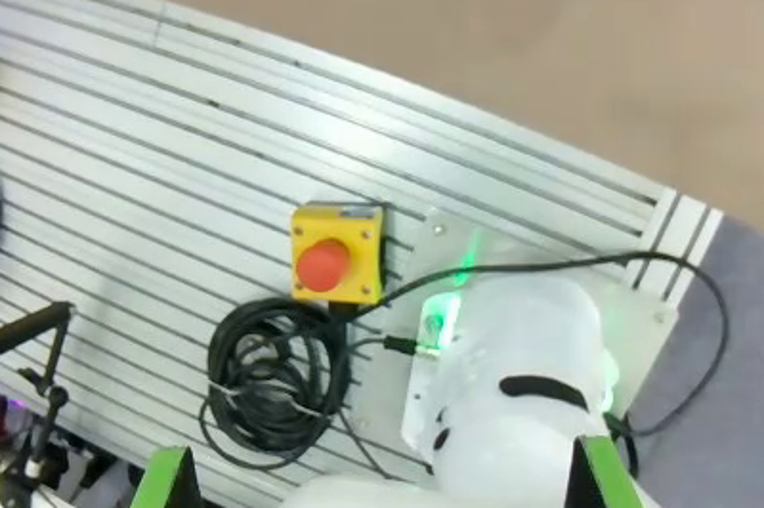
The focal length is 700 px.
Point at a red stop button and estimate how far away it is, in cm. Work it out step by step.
Pixel: (321, 270)
Opposite edges: (304, 285), (344, 244)
Span in the image = √((344 − 304)² + (285 − 244)²) = 57 px
Physical span ≈ 4.7 cm
Depth = focal length × physical span / span in the image = 700 × 4.7 / 57 = 57.7 cm
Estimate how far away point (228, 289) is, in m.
0.67
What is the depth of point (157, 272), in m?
0.68
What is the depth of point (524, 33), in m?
0.42
